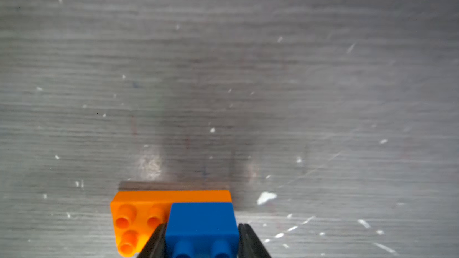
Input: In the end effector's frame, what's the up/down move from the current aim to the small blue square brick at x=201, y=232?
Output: up by 1.1 cm
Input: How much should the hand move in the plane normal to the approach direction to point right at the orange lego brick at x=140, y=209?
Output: left by 3.7 cm / up by 0.8 cm
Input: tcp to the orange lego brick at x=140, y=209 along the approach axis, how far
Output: 0.7 cm
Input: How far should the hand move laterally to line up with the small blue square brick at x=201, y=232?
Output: left by 0.4 cm
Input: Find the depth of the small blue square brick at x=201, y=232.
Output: 8.3 cm
